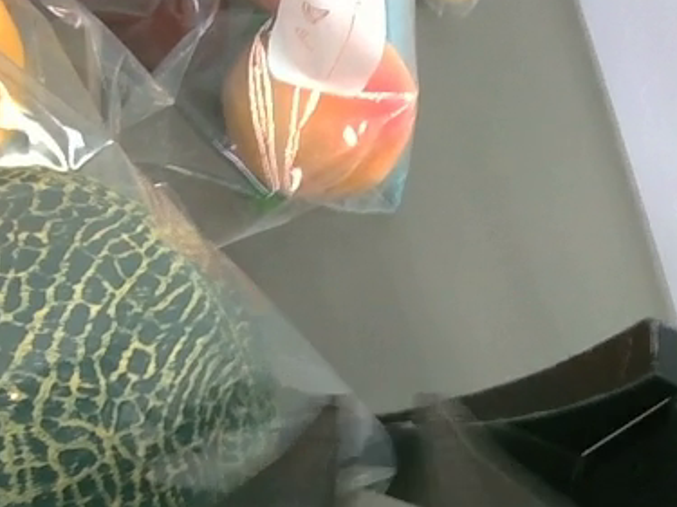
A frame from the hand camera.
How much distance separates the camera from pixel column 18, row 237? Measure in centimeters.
13.5 cm

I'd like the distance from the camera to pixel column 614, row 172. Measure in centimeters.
57.2 cm

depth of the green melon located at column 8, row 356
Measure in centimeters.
12.0 cm

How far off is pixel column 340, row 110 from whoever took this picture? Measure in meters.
0.263 m

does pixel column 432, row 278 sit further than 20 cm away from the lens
yes

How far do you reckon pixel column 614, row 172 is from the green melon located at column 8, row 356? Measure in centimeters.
53.9 cm

